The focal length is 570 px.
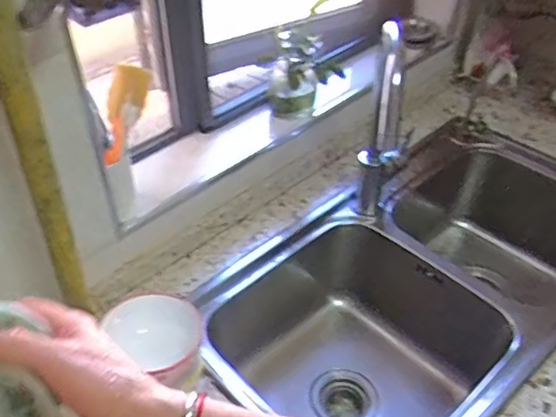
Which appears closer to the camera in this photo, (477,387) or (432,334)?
(477,387)

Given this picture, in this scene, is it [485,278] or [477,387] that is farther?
[485,278]

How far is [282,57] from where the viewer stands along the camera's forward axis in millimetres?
929

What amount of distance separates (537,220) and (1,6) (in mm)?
1020

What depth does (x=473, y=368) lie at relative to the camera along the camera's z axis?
3.172 ft

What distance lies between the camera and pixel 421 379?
98.3 cm

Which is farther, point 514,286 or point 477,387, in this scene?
point 514,286

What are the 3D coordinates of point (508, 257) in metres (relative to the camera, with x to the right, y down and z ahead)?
(0.453, 0.097, 1.197)

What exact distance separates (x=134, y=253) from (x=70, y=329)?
1.608 ft

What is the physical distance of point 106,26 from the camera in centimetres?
102.4

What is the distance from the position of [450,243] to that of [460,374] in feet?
1.178

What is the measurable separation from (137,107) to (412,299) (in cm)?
55.5

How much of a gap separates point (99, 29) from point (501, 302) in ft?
2.678

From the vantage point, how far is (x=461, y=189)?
119.7cm

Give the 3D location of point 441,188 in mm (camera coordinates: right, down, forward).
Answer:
(329, -41, 1217)

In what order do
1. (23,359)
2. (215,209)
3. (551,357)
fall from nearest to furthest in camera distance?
(23,359) < (551,357) < (215,209)

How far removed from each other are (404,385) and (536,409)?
0.880 ft

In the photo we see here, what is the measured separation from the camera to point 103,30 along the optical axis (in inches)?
40.49

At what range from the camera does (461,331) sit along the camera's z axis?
94.3cm

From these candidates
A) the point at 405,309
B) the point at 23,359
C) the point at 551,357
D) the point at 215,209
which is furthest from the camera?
the point at 405,309

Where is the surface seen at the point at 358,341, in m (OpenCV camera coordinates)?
(0.140, 0.235, 1.031)

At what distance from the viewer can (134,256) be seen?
0.843 meters

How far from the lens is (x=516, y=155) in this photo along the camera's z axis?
1.101 m
